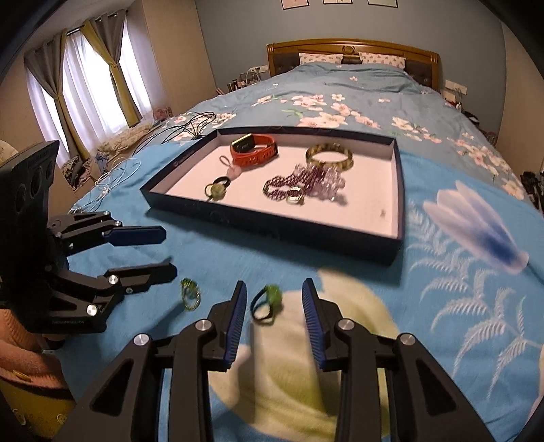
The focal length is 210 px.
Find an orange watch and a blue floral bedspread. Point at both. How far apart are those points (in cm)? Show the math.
Orange watch: at (242, 146), depth ≈ 29.1 cm
Blue floral bedspread: at (435, 286), depth ≈ 12.3 cm
Difference in the image plane ≈ 24.4 cm
Depth difference = 29.1 - 12.3 = 16.8 cm
Straight-line distance = √(difference in the image plane² + depth difference²) = √(24.4² + 16.8²) = 29.6 cm
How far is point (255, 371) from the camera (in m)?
0.111
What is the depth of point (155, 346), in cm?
6.6
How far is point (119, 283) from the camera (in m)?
0.107
